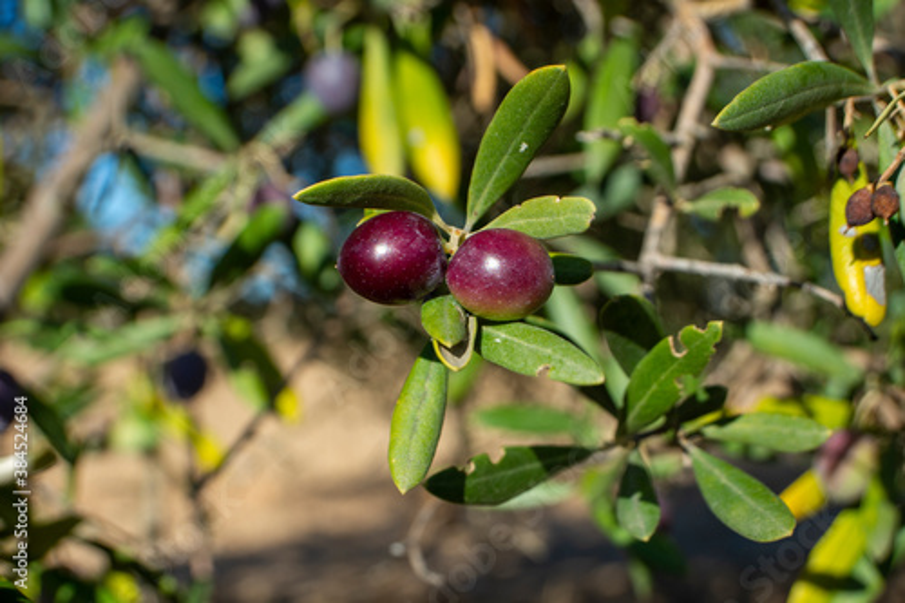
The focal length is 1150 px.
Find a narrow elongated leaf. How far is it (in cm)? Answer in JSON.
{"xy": [504, 473], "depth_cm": 22.9}
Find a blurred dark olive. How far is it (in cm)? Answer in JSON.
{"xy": [333, 80], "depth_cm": 39.2}
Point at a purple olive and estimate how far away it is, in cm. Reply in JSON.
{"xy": [393, 258], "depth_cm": 19.0}
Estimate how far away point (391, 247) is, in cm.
19.1
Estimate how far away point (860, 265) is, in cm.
22.0
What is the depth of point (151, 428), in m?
0.49
